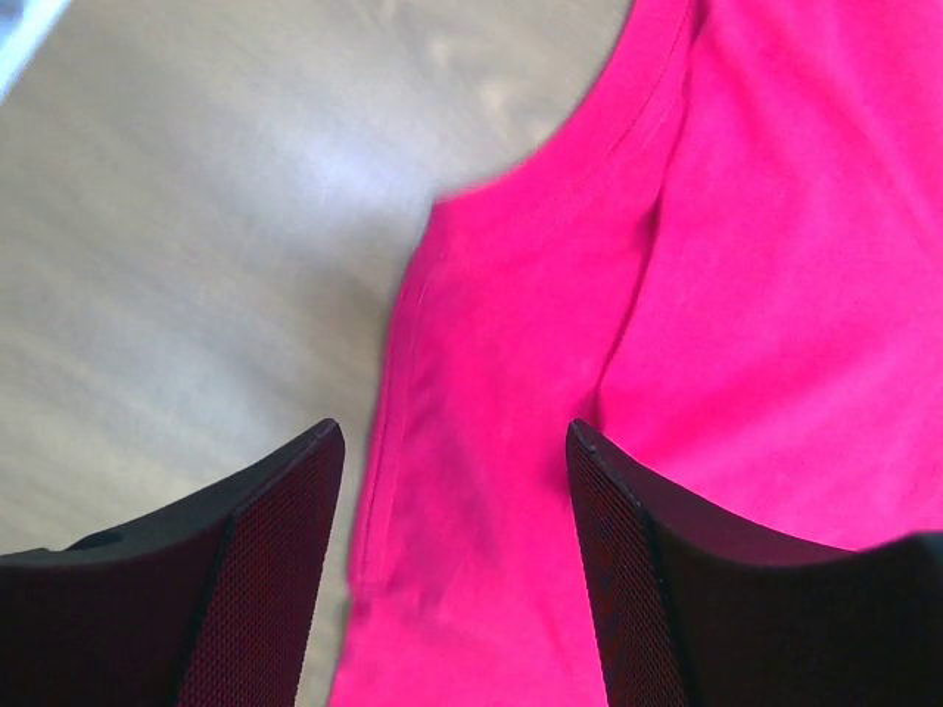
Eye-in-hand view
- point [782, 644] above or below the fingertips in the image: Below.
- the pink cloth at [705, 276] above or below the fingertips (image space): Above.
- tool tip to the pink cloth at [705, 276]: 131 millimeters.
